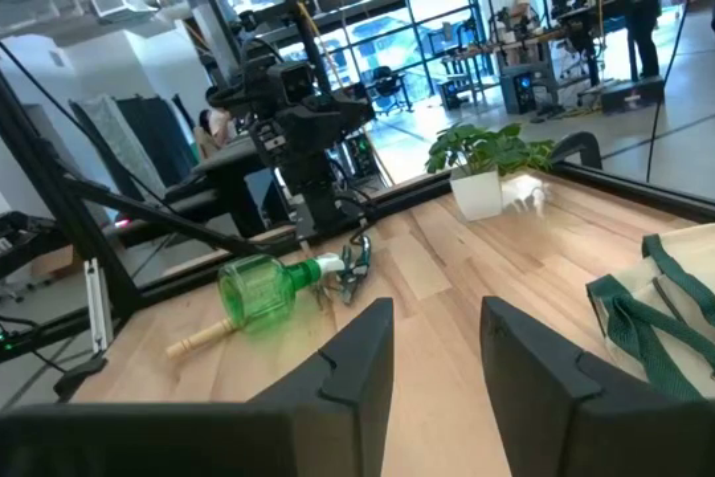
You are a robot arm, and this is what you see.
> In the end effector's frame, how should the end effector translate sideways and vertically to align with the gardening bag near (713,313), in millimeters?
163 mm right / 65 mm down
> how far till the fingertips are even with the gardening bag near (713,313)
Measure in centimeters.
11.2 cm
